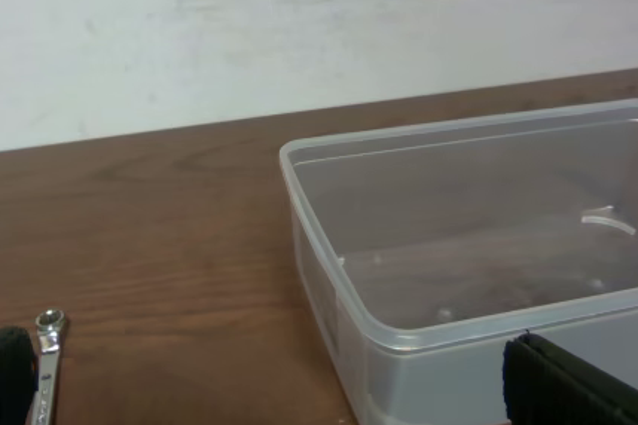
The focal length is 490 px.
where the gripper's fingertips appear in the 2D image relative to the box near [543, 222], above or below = Below
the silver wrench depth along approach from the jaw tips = 185 mm
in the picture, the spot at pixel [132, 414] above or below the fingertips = Below
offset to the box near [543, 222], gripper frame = Right by 233 mm, then down by 136 mm, then forward by 287 mm
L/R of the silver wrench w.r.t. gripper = Left
